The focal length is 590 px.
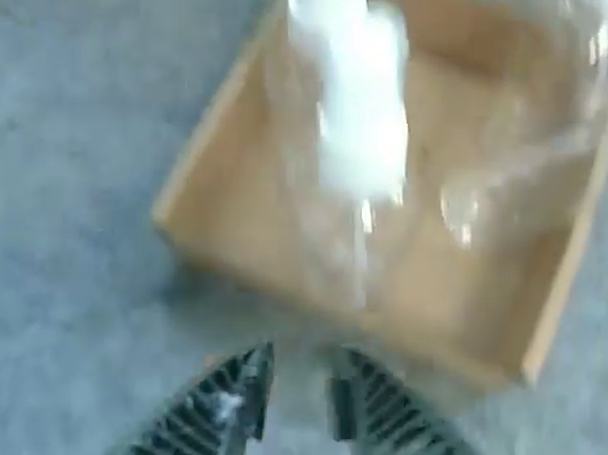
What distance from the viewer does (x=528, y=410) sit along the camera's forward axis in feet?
0.755

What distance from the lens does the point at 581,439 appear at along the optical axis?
0.225m

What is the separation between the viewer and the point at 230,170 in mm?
271

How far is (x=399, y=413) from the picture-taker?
0.334 feet

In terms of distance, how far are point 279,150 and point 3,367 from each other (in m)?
0.150

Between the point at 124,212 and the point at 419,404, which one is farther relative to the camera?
the point at 124,212

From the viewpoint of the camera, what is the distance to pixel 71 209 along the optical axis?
0.908ft

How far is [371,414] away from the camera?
0.336ft

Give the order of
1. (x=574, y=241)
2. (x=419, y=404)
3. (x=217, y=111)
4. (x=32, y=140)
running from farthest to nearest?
(x=32, y=140)
(x=217, y=111)
(x=574, y=241)
(x=419, y=404)

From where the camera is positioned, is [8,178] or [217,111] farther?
[8,178]

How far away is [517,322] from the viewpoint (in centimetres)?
22.6

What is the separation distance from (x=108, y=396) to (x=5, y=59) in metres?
0.180

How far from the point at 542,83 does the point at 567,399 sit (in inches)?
5.61

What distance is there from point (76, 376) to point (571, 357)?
0.667 ft

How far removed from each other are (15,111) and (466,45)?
0.719 feet

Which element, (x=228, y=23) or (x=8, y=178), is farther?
(x=228, y=23)

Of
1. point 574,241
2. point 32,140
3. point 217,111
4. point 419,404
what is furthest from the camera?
point 32,140

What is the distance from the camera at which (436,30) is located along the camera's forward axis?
0.283 meters

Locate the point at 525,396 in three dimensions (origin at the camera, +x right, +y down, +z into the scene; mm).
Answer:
(89, 68, 232)

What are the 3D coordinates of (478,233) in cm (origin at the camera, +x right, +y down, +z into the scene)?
(7.7, 0.3, 25.8)

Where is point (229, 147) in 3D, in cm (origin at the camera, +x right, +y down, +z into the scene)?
(-3.2, -3.4, 26.0)

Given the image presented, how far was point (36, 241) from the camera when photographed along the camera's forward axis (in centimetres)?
27.2

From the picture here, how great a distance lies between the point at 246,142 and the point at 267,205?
0.103ft
